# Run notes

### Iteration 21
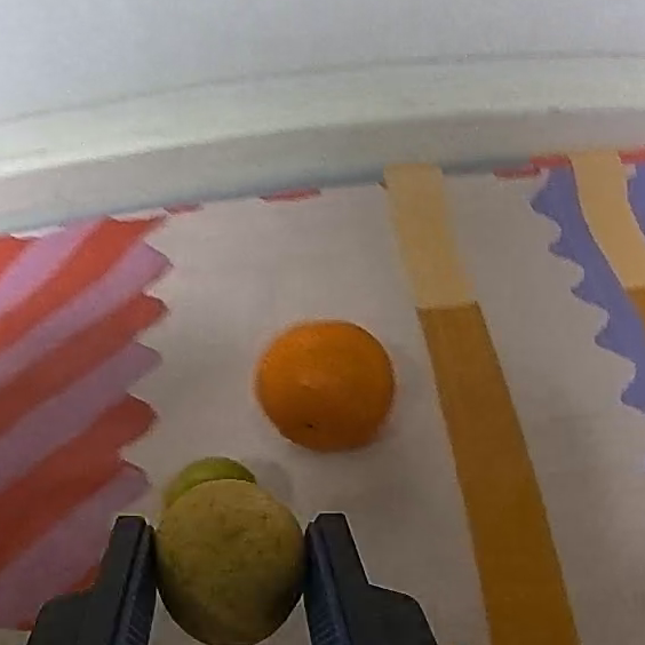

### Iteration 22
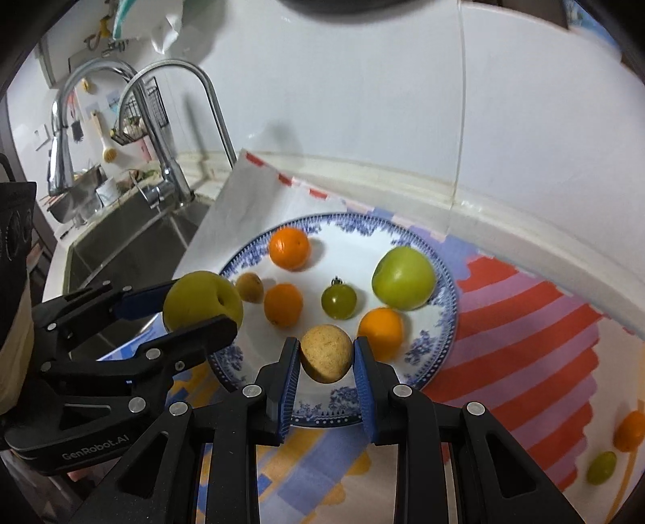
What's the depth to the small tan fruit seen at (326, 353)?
Approximately 4.3 in
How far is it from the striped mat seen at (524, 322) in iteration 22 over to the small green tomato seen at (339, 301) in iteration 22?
Approximately 6.5 in
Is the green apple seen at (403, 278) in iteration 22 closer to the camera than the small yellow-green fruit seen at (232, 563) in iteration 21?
Nope
